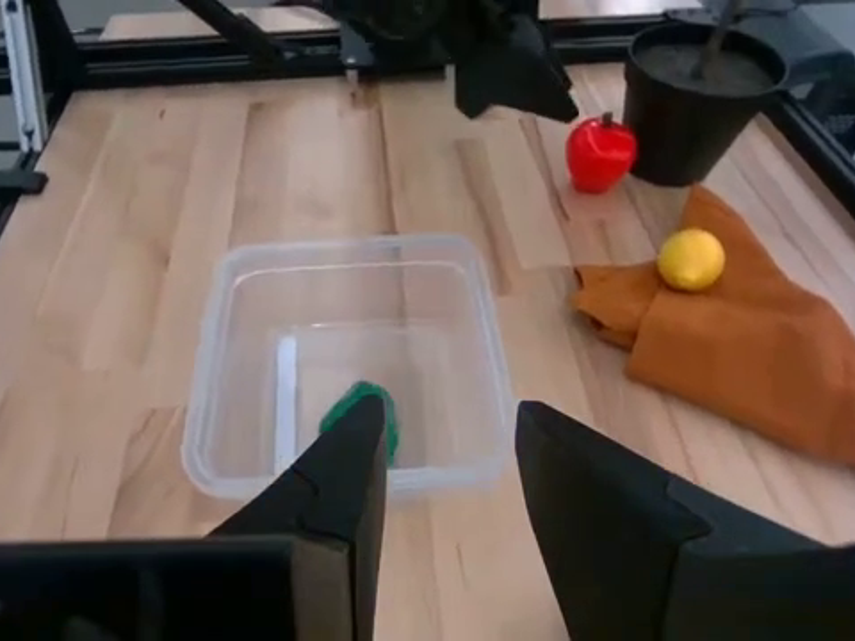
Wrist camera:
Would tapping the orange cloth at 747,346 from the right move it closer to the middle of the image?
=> yes
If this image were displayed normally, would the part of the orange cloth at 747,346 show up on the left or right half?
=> right
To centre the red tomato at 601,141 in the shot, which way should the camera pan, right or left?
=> right
